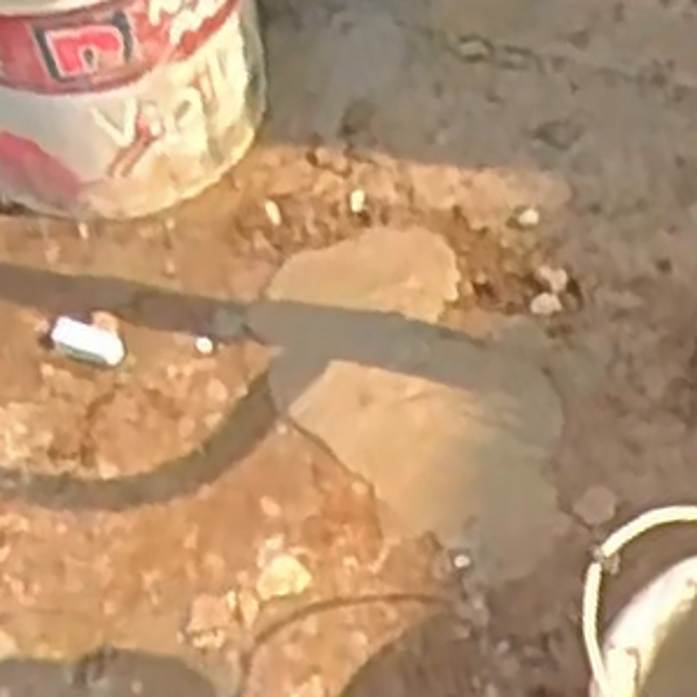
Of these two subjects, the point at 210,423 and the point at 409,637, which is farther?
the point at 210,423

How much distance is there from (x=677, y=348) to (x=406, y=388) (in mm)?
241

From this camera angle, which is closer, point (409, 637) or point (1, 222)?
point (409, 637)

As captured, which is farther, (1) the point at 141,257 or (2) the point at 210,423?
(1) the point at 141,257

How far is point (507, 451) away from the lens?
1.32m

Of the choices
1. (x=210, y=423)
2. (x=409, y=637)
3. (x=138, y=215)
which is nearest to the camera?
(x=409, y=637)

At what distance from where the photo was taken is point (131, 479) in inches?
51.46

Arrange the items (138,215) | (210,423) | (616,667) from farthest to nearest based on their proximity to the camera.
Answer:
(138,215) → (210,423) → (616,667)

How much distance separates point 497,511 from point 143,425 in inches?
11.98

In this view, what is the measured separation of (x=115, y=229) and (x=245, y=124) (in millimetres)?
163

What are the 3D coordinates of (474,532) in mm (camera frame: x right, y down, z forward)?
(99, 144, 1266)

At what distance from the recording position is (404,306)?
1.41m

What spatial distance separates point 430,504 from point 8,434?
35.6cm

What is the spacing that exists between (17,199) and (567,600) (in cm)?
65.0

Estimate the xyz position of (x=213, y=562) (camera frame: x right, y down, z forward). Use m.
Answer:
(-0.104, 0.167, 1.267)

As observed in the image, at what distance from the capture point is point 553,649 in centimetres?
120.0

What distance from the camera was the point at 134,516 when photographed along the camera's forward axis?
1.27m

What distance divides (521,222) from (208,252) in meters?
0.29

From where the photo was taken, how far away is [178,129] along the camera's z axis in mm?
1441

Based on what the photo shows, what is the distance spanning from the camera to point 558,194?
145.6 centimetres

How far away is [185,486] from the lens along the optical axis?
4.253 ft

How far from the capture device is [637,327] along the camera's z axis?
4.567ft

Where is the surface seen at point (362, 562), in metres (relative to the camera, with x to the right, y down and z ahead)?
(0.011, 0.164, 1.243)
